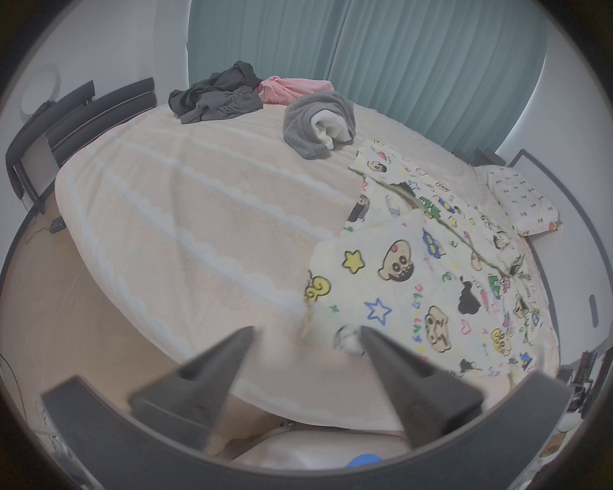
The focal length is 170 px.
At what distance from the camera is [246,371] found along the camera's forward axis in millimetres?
93

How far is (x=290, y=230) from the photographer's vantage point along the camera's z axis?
163 millimetres

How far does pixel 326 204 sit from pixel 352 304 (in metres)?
0.121

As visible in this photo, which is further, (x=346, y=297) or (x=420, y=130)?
(x=420, y=130)

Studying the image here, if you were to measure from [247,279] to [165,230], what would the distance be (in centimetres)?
9.9

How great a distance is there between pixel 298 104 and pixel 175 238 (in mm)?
304

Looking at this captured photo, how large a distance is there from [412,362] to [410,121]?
170.4 centimetres

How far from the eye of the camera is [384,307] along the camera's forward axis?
132 millimetres

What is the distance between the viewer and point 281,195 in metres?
0.190

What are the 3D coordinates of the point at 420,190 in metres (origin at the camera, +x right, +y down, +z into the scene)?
(0.216, -0.102, 0.263)

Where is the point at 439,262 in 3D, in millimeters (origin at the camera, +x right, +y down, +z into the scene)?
(181, 24, 184)

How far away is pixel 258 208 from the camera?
171mm

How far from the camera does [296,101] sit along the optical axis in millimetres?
256

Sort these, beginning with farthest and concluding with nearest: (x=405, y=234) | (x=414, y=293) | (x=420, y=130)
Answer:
(x=420, y=130) → (x=405, y=234) → (x=414, y=293)

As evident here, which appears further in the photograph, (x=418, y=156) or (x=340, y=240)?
(x=418, y=156)

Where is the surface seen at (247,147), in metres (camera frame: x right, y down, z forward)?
(-0.098, -0.165, 0.247)

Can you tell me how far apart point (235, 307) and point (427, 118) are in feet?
5.786

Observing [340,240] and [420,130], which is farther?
[420,130]

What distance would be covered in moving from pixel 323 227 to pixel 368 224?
0.058m

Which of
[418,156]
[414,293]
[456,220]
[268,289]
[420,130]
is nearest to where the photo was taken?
[268,289]

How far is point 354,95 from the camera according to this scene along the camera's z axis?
105.5 centimetres

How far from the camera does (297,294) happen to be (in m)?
0.128

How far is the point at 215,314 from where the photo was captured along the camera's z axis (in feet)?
0.351
